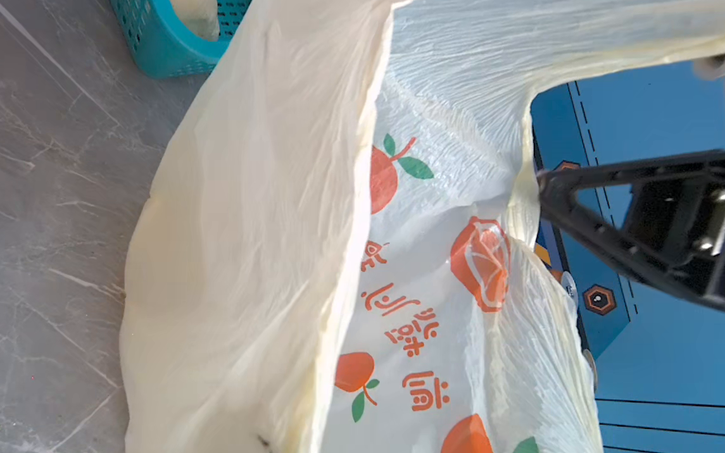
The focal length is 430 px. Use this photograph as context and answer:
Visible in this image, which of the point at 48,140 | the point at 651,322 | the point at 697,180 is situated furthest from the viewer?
the point at 651,322

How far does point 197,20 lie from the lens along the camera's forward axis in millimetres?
314

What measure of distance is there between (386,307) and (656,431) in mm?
706

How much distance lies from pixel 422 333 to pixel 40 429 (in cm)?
23.5

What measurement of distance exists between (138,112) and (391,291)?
239mm

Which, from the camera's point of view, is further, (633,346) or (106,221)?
(633,346)

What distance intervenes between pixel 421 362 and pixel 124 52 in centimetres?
31.0

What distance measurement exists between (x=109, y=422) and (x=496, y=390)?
241 mm

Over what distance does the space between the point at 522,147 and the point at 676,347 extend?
64.6 centimetres

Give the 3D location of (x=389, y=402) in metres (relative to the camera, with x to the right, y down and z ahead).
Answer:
(0.013, 0.092, 0.241)

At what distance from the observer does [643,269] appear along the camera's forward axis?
0.23 meters

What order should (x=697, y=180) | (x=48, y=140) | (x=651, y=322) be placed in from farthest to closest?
(x=651, y=322), (x=48, y=140), (x=697, y=180)

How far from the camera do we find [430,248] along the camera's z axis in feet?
0.82

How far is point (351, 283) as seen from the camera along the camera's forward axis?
0.319ft

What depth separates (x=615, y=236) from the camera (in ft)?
0.78

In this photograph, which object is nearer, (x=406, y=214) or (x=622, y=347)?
(x=406, y=214)

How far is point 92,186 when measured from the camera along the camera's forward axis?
0.28 m

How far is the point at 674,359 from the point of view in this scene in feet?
2.36

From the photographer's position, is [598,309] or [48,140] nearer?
[48,140]

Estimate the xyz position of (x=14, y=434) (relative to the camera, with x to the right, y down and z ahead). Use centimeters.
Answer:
(-20.4, 11.5, 22.0)

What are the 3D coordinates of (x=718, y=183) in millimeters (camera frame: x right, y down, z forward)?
(156, -18, 218)

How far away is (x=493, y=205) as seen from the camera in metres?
0.25

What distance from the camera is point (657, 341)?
73.0 centimetres
